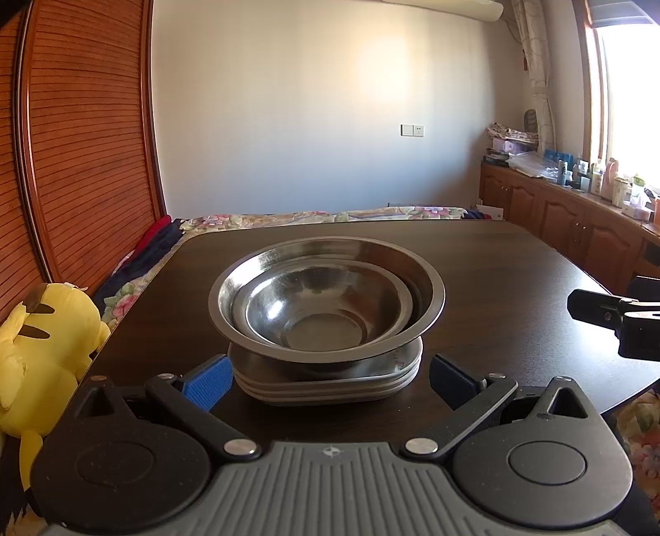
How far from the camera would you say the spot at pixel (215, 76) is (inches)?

About 66.0 in from the camera.

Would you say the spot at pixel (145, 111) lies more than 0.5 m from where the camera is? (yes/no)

yes

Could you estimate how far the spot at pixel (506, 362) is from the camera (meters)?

Close to 0.238 m.

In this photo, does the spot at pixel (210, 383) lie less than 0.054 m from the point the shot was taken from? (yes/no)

no

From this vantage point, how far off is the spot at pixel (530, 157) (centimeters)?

158.3 cm from the camera.

